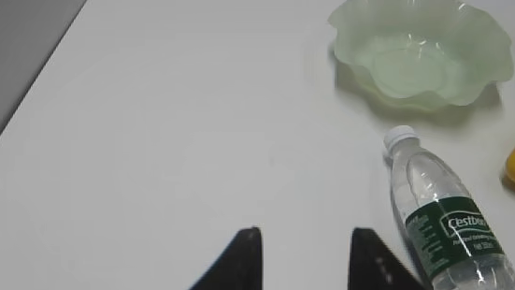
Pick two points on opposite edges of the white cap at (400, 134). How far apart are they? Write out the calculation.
Physical size ≈ 3.2 cm
Endpoints: (384, 143), (412, 129)
Size in pixels = sqrt((412 - 384)^2 + (143 - 129)^2) = 31 px
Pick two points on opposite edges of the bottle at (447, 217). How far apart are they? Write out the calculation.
Physical size ≈ 5.9 cm
Endpoints: (409, 239), (473, 203)
Size in pixels = sqrt((473 - 409)^2 + (239 - 203)^2) = 73 px
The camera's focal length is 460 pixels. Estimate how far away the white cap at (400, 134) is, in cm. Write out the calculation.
Distance = focal length * physical size / size in pixels = 460 * 3.2 / 31 = 47.5 cm
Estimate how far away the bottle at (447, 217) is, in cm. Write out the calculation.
Distance = focal length * physical size / size in pixels = 460 * 5.9 / 73 = 37.2 cm
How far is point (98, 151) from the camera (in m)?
0.46
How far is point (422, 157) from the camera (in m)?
0.43
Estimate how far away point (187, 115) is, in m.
0.49
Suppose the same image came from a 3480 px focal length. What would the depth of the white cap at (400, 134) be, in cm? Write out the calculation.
Distance = focal length * physical size / size in pixels = 3480 * 3.2 / 31 = 359.2 cm
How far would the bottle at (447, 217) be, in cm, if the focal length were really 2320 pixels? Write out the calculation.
Distance = focal length * physical size / size in pixels = 2320 * 5.9 / 73 = 187.5 cm
